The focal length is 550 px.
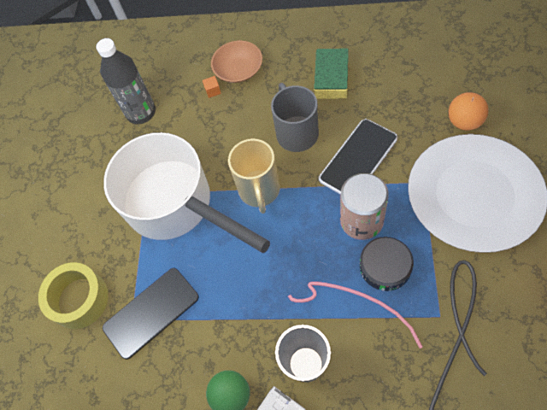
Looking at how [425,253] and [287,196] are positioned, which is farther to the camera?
[287,196]

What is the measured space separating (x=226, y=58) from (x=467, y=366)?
0.74 metres

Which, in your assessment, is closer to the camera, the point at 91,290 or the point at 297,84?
the point at 91,290

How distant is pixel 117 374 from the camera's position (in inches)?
35.44

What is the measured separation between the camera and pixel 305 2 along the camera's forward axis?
2142 millimetres

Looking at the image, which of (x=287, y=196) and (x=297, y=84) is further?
(x=297, y=84)

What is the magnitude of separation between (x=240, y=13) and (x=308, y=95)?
0.34 meters

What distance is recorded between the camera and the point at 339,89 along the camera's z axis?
41.91 inches

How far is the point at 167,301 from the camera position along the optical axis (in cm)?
93.5

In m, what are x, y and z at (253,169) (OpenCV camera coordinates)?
(-0.037, -0.066, 1.028)

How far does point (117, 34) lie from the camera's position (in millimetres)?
1231

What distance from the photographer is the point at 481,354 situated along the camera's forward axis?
0.86 metres

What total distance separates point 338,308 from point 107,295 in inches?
15.70

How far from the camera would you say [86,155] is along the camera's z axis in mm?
1096

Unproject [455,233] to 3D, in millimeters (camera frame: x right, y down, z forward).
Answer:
(302, 48, 933)

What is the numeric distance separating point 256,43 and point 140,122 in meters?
0.30

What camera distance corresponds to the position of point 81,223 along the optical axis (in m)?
1.03
